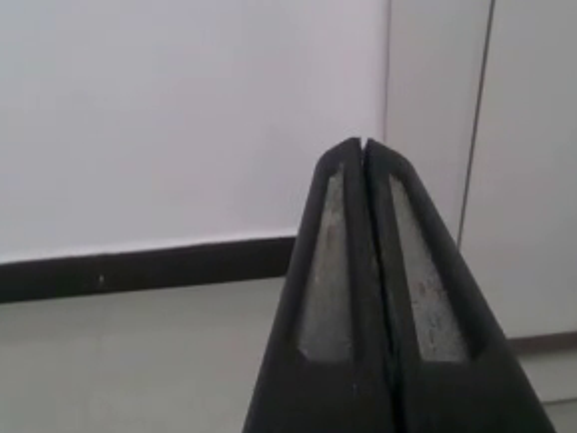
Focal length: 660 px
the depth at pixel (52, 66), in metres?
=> Somewhere near 0.754 m.
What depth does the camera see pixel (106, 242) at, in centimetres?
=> I'd say 90.2 cm.
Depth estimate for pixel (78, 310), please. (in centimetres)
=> The depth is 92.4 cm.
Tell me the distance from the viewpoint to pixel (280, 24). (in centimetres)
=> Approximately 75.7 cm.
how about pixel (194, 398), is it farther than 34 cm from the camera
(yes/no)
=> yes
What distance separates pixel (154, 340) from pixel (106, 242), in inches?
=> roughly 5.9 in
